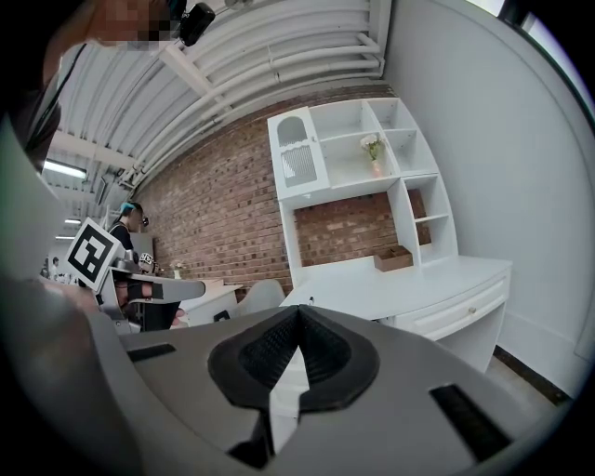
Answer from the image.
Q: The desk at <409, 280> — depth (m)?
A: 0.512 meters
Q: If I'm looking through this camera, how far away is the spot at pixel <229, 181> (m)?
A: 1.252 meters
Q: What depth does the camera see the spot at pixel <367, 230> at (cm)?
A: 97.5 centimeters
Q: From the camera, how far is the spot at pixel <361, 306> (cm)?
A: 41.8 centimeters
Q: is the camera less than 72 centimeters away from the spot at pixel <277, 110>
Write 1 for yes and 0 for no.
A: 0
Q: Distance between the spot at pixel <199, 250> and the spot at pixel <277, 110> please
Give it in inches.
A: 67.6 inches
